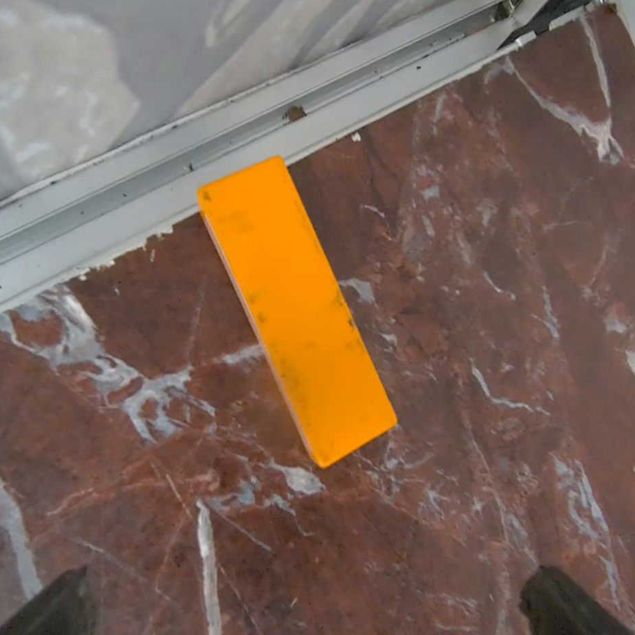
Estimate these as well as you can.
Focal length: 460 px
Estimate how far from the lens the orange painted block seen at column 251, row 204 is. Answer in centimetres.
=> 14.0 centimetres
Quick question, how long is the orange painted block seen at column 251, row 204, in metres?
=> 0.087 metres
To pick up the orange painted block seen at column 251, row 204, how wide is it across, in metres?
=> 0.029 metres
